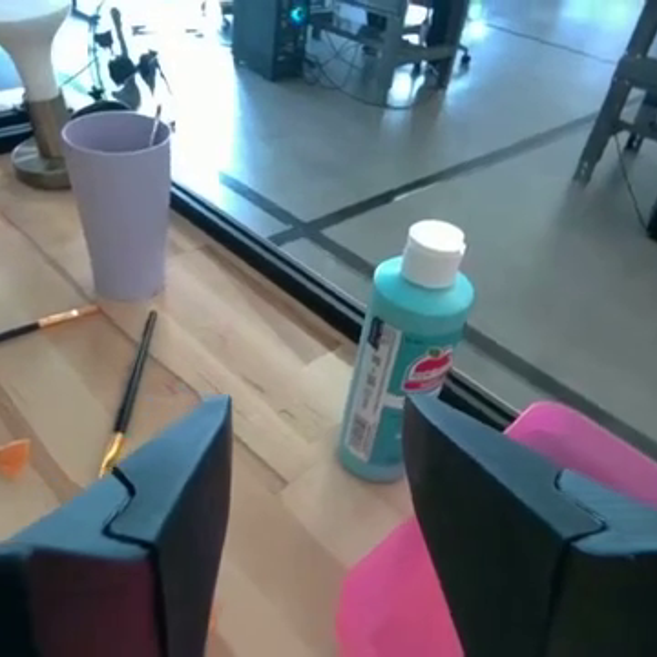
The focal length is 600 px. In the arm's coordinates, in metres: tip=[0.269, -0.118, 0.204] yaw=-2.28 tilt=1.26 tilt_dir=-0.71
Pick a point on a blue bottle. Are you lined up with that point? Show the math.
Blue bottle: pixel (420, 298)
Where the gripper would land, going straight down: below the image
Error right in the image ~ 0.061 m
Error up in the image ~ 0.155 m
Image right, in the arm's axes = (cos(yaw), sin(yaw)) = (cos(-2.28), sin(-2.28)) = (-0.651, -0.759)
Image up, in the arm's axes = (-sin(yaw), cos(yaw)) = (0.759, -0.651)
Move = error right * image right + error up * image up = 0.061 * (-0.651, -0.759) + 0.155 * (0.759, -0.651) = (0.078, -0.147) m
Target = tip + move = (0.269, -0.118) + (0.078, -0.147) = (0.347, -0.265) m
Length of the move = sqrt(0.078**2 + (-0.147)**2) = 0.166 m
Lined up (within 0.02 m)? 0.166 >= 0.02, so no
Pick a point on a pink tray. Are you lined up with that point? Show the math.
Pink tray: pixel (393, 623)
Where the gripper would land, going straight down: below the image
Error right in the image ~ 0.056 m
Error up in the image ~ 0.067 m
Image right, in the arm's axes = (cos(yaw), sin(yaw)) = (cos(-2.28), sin(-2.28)) = (-0.651, -0.759)
Image up, in the arm's axes = (-sin(yaw), cos(yaw)) = (0.759, -0.651)
Move = error right * image right + error up * image up = 0.056 * (-0.651, -0.759) + 0.067 * (0.759, -0.651) = (0.014, -0.086) m
Target = tip + move = (0.269, -0.118) + (0.014, -0.086) = (0.283, -0.204) m
Length of the move = sqrt(0.014**2 + (-0.086)**2) = 0.087 m
Lined up (within 0.02 m)? 0.087 >= 0.02, so no
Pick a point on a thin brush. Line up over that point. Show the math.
Thin brush: pixel (8, 457)
Where the gripper would land, going straight down: below the image
Error right in the image ~ -0.164 m
Error up in the image ~ 0.152 m
Image right, in the arm's axes = (cos(yaw), sin(yaw)) = (cos(-2.28), sin(-2.28)) = (-0.651, -0.759)
Image up, in the arm's axes = (-sin(yaw), cos(yaw)) = (0.759, -0.651)
Move = error right * image right + error up * image up = -0.164 * (-0.651, -0.759) + 0.152 * (0.759, -0.651) = (0.222, 0.026) m
Target = tip + move = (0.269, -0.118) + (0.222, 0.026) = (0.491, -0.092) m
Length of the move = sqrt(0.222**2 + 0.026**2) = 0.224 m
Lined up before the move (within 0.02 m)? 0.224 >= 0.02, so no
